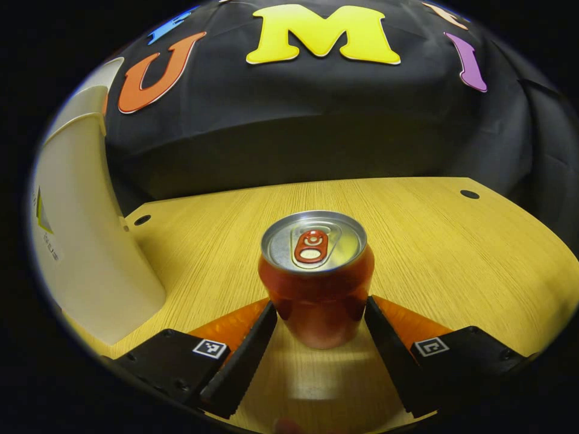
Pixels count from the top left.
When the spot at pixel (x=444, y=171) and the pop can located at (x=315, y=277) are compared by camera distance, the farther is the spot at pixel (x=444, y=171).
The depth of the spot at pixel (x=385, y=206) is 30.0 cm.
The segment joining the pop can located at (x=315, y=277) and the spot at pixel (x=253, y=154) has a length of 38.9 cm.
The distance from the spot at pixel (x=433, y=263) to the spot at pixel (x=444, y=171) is 39.9 cm.
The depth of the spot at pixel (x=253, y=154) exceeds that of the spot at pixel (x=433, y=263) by 23.8 cm.
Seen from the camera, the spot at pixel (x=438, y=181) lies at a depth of 37.3 cm.
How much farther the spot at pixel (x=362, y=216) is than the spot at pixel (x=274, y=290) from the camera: 19.4 cm.
